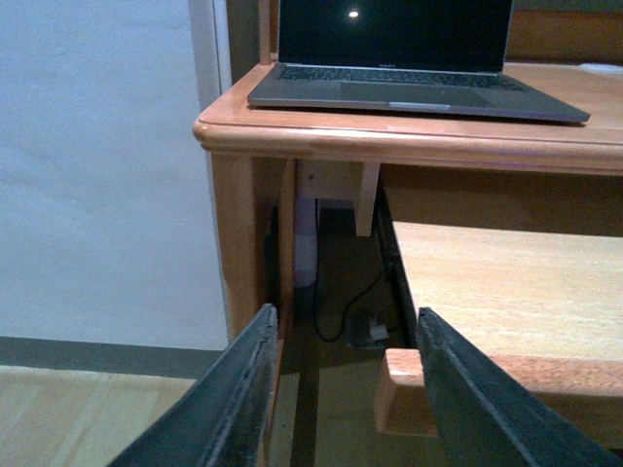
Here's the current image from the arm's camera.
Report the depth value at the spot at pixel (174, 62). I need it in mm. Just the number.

558

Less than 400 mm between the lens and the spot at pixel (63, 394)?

no

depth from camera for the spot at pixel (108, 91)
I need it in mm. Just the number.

578

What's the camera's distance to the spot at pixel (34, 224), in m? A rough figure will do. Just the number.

0.70

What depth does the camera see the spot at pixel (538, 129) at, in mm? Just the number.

321

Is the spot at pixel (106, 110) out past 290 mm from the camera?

yes

